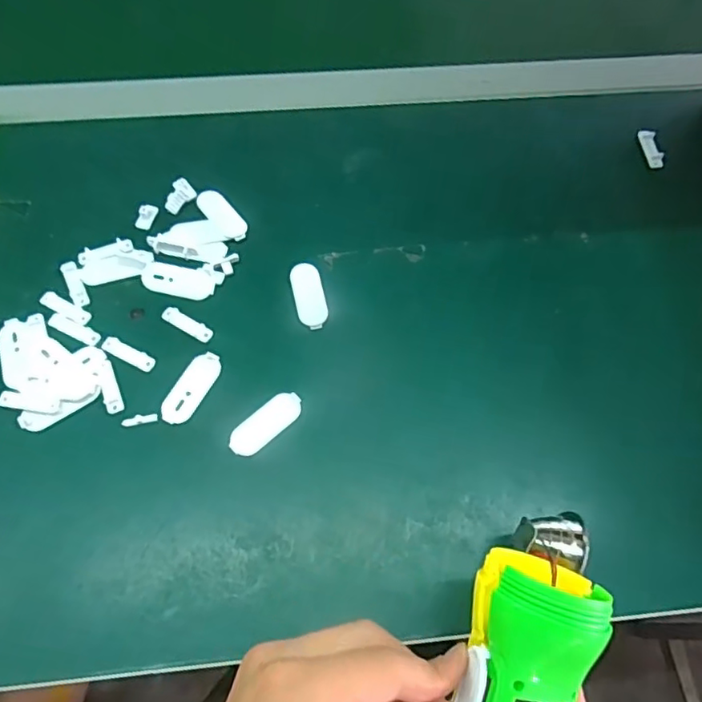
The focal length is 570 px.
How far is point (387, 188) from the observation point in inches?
17.12

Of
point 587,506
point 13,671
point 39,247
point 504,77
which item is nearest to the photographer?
point 13,671

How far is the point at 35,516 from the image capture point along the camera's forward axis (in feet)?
1.07

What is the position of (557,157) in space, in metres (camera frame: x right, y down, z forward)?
(0.163, -0.153, 0.446)

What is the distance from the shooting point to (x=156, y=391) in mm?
357

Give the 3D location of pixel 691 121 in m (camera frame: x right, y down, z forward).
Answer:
(0.285, -0.193, 0.474)

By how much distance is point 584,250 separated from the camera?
16.39 inches

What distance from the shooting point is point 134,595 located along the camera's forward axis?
309 mm

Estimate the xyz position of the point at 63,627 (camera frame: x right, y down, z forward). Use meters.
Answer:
(-0.154, 0.148, 0.302)

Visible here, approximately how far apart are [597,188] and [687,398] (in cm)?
17.5

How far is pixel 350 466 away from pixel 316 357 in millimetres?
76

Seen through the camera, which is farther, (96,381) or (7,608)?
(96,381)

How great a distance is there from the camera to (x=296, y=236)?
41.0 cm

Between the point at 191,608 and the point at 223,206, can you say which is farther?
the point at 223,206

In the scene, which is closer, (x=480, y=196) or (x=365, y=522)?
(x=365, y=522)

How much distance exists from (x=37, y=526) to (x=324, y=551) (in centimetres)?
16.6

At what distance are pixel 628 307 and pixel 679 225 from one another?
9.0cm

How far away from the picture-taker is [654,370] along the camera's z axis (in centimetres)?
37.7

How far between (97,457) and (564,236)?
1.160ft

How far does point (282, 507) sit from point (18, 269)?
0.25 meters

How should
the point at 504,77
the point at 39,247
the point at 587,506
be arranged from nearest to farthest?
the point at 587,506 → the point at 39,247 → the point at 504,77

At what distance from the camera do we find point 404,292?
1.291 ft

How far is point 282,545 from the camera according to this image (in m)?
0.32
